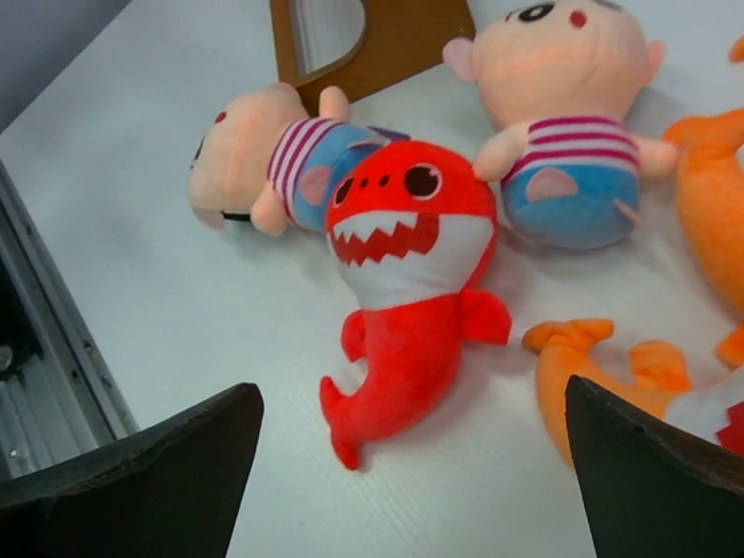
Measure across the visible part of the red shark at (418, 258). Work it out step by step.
Real size ≈ 17.7 cm
Edges: (412, 423), (423, 143)
Size in pixels = √((423 - 412)² + (423 - 143)²) = 280 px
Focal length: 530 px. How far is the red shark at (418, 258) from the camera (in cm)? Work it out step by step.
Distance = focal length · real size / size in pixels = 530 · 17.7 / 280 = 33.5 cm
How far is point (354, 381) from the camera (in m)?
0.401
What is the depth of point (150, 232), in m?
0.529
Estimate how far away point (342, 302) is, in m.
0.427
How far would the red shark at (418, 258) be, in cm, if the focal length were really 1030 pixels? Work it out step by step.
Distance = focal length · real size / size in pixels = 1030 · 17.7 / 280 = 65.1 cm
